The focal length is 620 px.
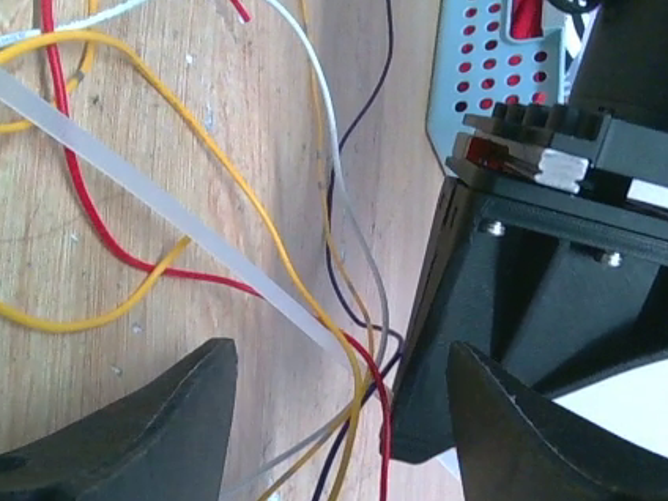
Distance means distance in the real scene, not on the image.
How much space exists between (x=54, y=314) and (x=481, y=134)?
106mm

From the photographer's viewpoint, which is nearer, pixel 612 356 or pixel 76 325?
pixel 76 325

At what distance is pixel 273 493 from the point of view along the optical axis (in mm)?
211

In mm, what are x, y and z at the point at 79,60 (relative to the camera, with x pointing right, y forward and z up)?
(-54, 136, 40)

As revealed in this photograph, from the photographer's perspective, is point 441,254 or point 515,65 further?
point 515,65

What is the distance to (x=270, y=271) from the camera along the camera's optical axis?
210mm

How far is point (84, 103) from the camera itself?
0.137 metres

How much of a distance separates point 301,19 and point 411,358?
0.138 m

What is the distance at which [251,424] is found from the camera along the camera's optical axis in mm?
198

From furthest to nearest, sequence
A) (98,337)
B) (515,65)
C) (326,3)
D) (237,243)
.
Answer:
(515,65), (326,3), (237,243), (98,337)

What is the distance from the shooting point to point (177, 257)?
165 millimetres

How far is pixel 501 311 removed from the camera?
0.156 m

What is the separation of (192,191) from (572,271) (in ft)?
0.333

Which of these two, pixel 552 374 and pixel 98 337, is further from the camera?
pixel 552 374

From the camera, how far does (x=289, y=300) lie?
21.9cm

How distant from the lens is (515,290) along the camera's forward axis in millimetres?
153

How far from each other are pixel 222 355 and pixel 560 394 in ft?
0.293

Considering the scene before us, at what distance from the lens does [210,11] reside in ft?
0.591

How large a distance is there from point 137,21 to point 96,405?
0.298 feet

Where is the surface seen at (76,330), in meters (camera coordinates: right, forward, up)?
(-0.054, 0.132, -0.017)

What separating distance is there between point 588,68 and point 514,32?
10.30 inches

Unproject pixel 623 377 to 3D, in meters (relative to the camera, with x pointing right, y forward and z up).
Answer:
(0.083, 0.173, -0.037)

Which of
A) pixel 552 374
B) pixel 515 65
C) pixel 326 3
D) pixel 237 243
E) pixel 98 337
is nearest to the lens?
pixel 98 337
